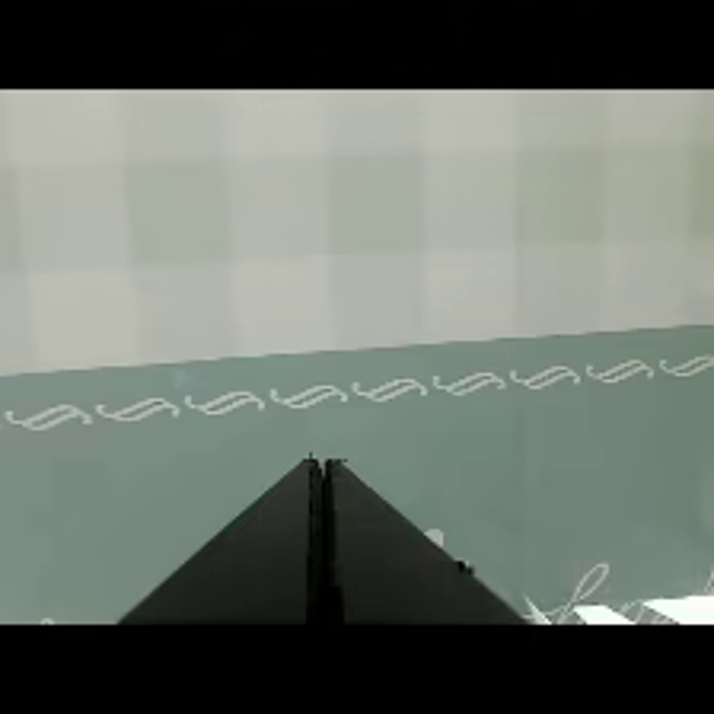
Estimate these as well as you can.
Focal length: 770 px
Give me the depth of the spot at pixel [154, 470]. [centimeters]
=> ~31.7 cm
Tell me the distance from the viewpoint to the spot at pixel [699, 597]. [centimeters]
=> ~36.8 cm
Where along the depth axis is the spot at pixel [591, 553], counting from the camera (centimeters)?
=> ~35.4 cm
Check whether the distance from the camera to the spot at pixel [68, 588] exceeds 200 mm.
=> yes
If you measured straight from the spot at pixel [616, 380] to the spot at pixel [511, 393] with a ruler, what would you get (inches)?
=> ~1.9 in
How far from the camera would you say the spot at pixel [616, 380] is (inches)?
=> ~13.4 in
